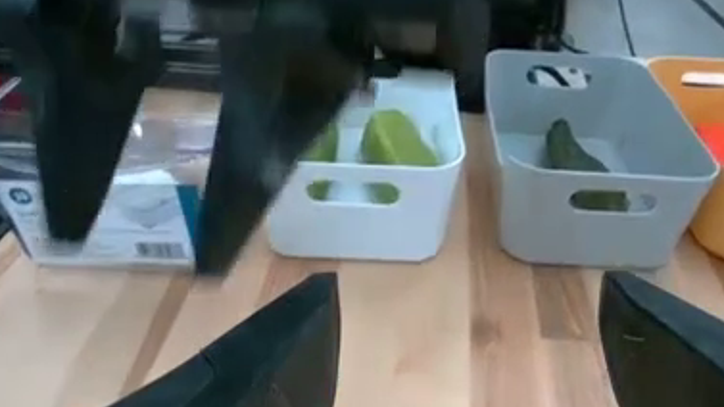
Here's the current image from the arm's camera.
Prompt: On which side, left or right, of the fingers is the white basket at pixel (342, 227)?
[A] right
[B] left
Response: [B] left

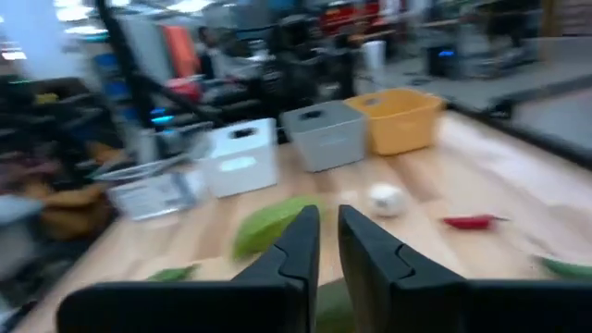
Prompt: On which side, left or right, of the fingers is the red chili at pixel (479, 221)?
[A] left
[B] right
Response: [B] right

